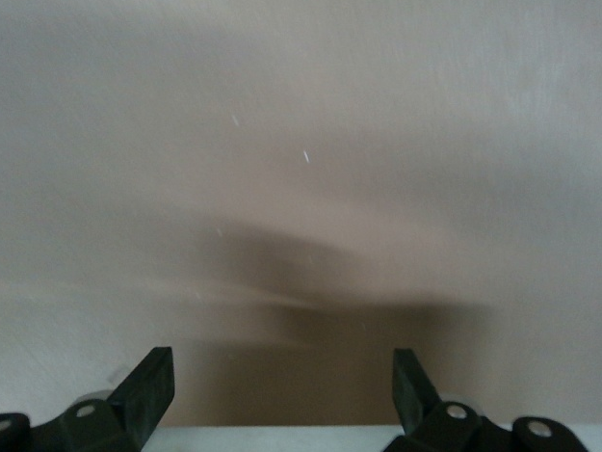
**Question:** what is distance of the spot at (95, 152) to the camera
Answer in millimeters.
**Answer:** 176 millimeters

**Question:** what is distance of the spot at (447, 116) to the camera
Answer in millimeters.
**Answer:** 162 millimeters

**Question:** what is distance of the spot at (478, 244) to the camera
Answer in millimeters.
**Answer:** 186 millimeters

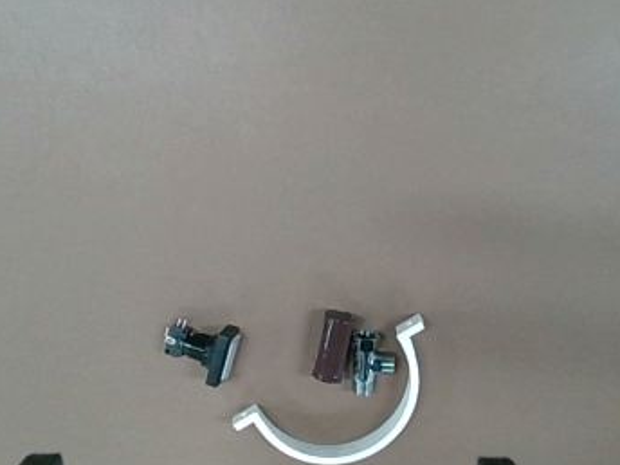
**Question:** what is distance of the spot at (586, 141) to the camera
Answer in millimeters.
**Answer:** 617 millimeters

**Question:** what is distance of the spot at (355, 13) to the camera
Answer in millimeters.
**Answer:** 599 millimeters

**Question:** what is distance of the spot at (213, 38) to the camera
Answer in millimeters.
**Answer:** 604 millimeters

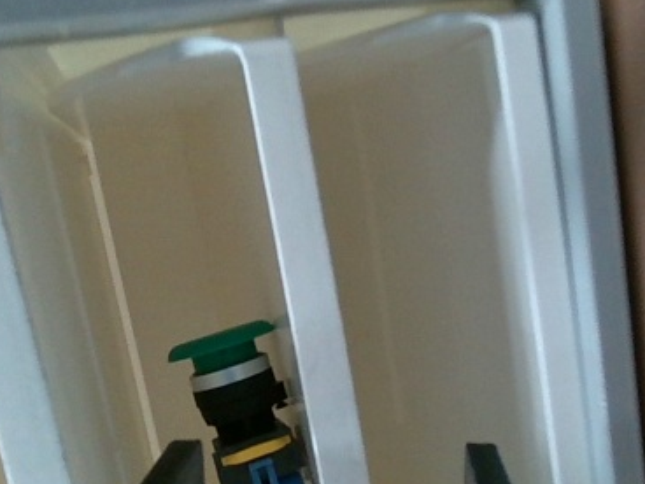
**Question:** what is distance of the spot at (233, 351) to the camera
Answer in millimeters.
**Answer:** 248 millimeters

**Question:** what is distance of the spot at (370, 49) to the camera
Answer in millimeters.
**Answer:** 192 millimeters

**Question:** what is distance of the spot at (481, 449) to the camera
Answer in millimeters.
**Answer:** 148 millimeters

